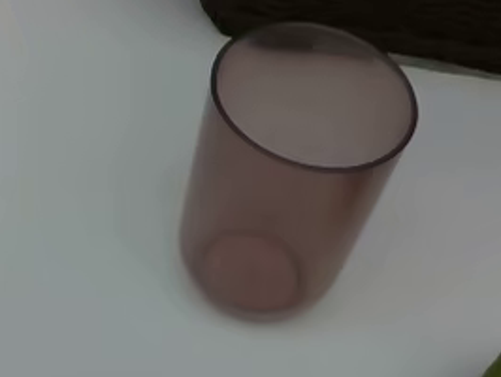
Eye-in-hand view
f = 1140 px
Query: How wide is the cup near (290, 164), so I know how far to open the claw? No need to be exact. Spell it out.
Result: Six centimetres.
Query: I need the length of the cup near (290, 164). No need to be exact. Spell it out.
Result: Eleven centimetres.
